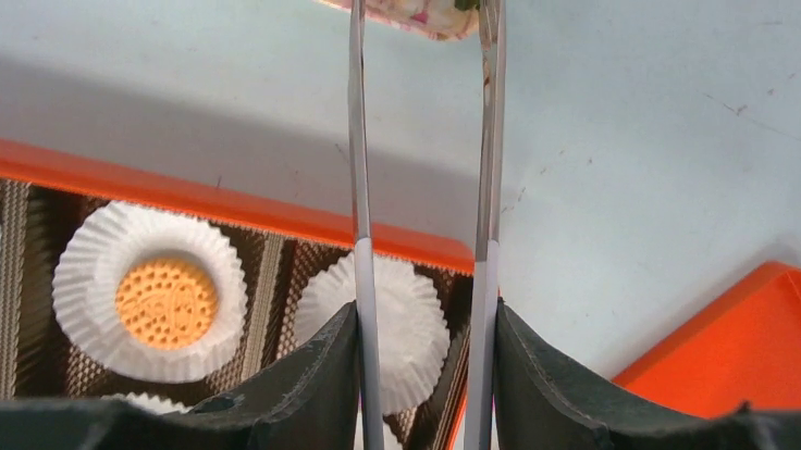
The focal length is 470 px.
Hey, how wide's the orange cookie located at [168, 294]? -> 5.0cm.
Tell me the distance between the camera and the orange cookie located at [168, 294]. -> 23.8cm.
